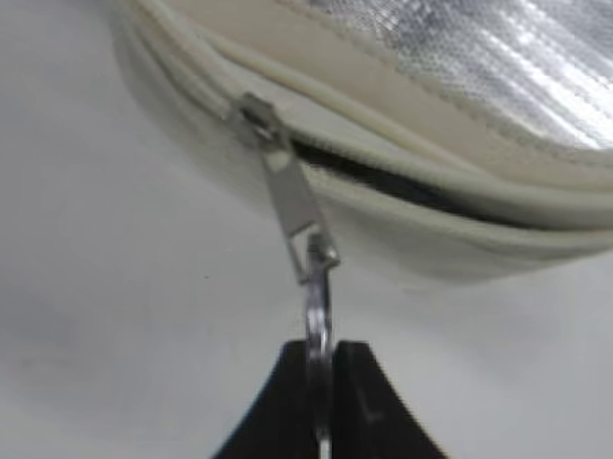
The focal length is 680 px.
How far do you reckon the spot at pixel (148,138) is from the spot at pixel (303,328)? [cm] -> 9.4 cm
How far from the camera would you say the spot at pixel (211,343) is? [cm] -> 25.1 cm
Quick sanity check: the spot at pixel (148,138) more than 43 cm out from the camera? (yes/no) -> no
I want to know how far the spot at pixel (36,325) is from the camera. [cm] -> 25.2 cm
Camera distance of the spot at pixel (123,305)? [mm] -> 253 mm
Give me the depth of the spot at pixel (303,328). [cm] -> 25.2 cm
